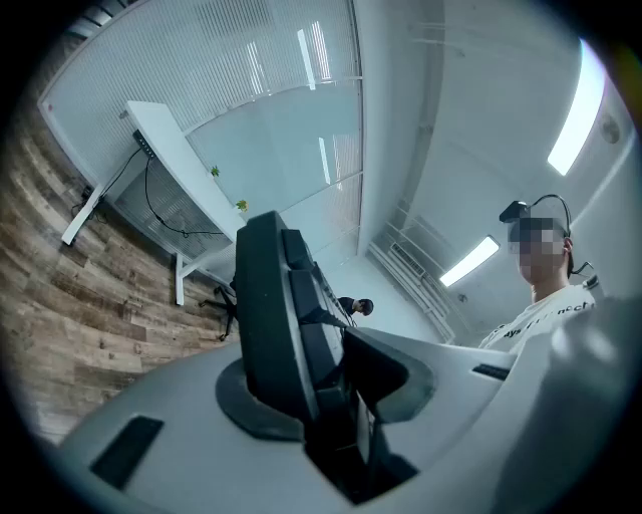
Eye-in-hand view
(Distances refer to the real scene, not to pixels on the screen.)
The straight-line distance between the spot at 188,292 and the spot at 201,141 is 129 cm.
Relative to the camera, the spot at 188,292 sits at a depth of 113 cm.
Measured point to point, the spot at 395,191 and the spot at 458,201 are 105 cm apart.
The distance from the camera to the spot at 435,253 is 250 cm.
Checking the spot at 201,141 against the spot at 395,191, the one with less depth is the spot at 201,141.
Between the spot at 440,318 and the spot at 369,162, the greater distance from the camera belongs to the spot at 440,318.
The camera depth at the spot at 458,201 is 167 cm.
